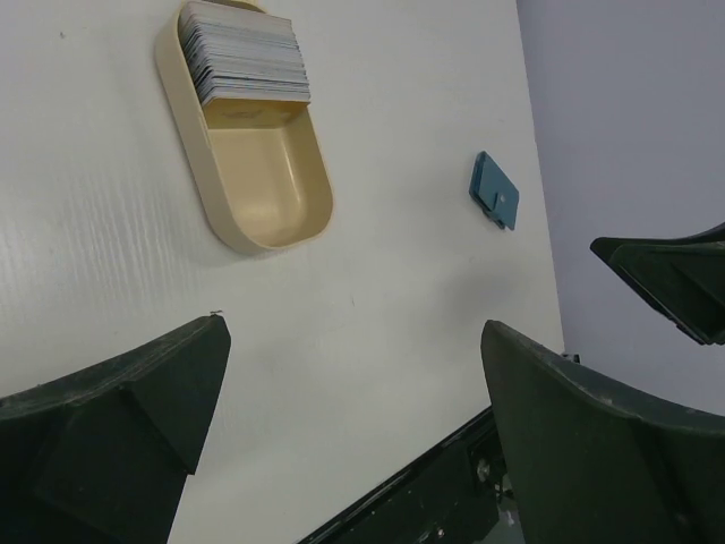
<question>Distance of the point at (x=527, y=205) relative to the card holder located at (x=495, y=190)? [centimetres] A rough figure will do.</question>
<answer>Just about 14 cm.</answer>
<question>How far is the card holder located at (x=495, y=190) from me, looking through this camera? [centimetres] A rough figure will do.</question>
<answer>The camera is 65 cm from the card holder located at (x=495, y=190).</answer>
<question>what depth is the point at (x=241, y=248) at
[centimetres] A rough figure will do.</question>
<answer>Close to 34 cm.</answer>
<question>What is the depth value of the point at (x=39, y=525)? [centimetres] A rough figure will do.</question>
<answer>Roughly 7 cm.</answer>
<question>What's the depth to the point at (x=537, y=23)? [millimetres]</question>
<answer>825 mm from the camera.</answer>
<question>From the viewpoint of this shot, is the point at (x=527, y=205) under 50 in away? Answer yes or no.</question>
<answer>yes</answer>
